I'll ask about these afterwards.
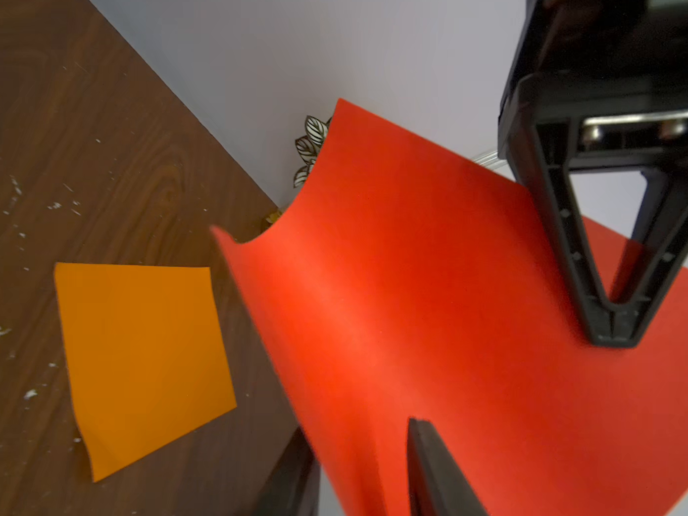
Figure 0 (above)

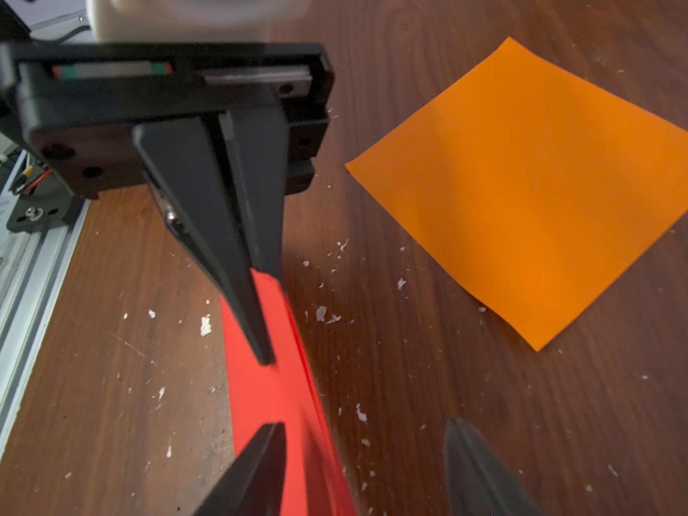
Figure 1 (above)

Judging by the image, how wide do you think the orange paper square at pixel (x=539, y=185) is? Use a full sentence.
The orange paper square at pixel (x=539, y=185) is approximately 196 millimeters in width.
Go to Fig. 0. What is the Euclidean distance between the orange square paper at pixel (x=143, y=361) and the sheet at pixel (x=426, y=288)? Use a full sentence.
The distance from the orange square paper at pixel (x=143, y=361) to the sheet at pixel (x=426, y=288) is 388 millimeters.
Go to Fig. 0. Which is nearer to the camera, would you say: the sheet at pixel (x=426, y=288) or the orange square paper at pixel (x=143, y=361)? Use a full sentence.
Comparing how far the sheet at pixel (x=426, y=288) and the orange square paper at pixel (x=143, y=361) are from the camera, the nearer is the sheet.
